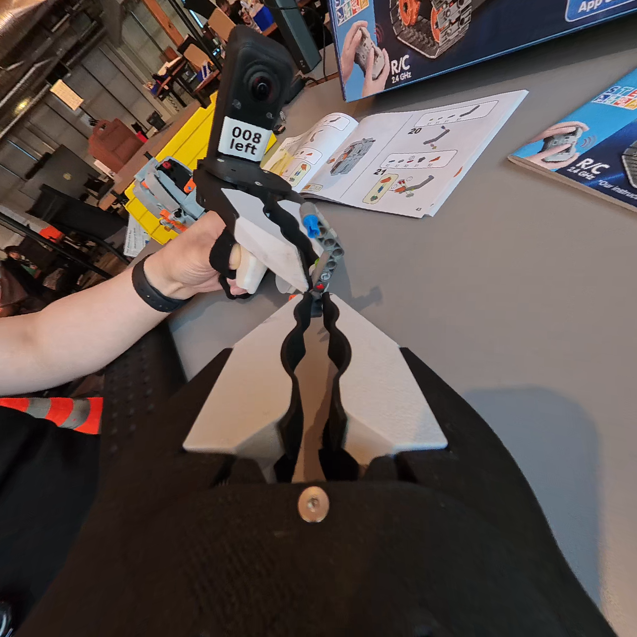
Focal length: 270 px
**How far does the camera sit from the blue-covered booklet at (586, 148)? Reply in plain English.**
14.7 centimeters or so.

**Compared with the surface at (524, 325), is the surface at (577, 553) farther from the camera? Answer yes or no.**
No

**What is the depth value of the surface at (15, 80)? Reply in plain English.**
I'd say 444.7 centimeters.

**Let me know the depth of the surface at (33, 404). Reply in plain English.**
Its depth is about 88.0 centimeters.

**How much distance lies between the open instruction booklet at (413, 155) and the grey table at (517, 310), point to point? Reply in plain English.**
Estimated: 17.7 centimeters.

